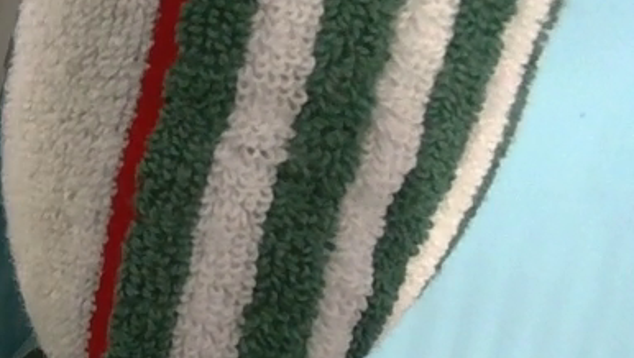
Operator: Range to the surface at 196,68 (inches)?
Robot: 3.3 in
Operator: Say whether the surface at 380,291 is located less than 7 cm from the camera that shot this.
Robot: no
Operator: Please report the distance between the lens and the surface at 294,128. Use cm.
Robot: 8.7 cm
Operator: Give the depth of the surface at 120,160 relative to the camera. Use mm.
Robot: 84 mm
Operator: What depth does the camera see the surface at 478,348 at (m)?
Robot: 0.229 m
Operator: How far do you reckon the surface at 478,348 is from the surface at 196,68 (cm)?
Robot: 17.3 cm
